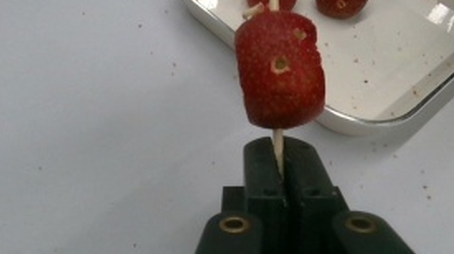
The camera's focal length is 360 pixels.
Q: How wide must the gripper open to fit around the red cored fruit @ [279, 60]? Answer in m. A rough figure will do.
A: 0.02
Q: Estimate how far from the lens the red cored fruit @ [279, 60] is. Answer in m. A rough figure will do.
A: 0.08
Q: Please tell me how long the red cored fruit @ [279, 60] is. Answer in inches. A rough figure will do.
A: 1
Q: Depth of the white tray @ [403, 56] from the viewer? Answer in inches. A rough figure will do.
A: 8
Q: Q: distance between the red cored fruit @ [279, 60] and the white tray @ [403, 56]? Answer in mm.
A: 142
